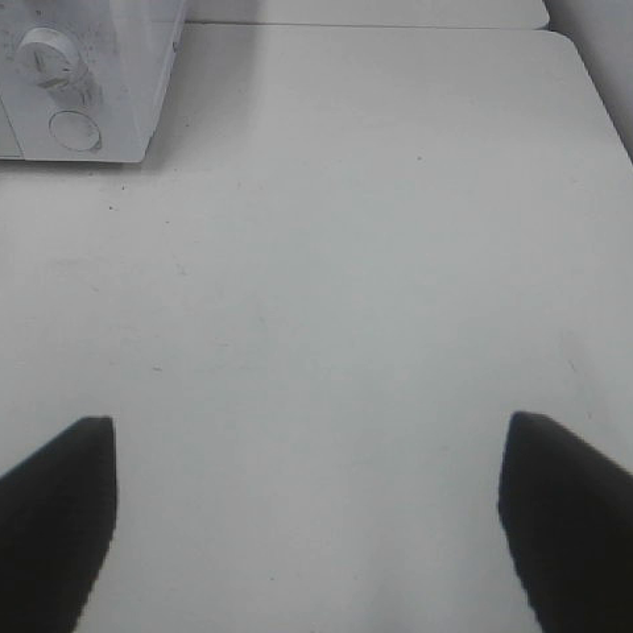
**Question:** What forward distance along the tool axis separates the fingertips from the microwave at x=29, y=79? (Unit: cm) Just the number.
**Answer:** 36.5

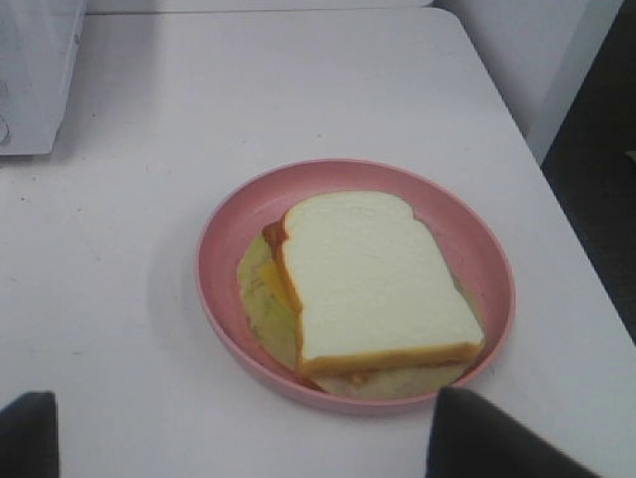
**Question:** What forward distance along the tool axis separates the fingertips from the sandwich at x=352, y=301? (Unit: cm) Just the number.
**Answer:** 24.2

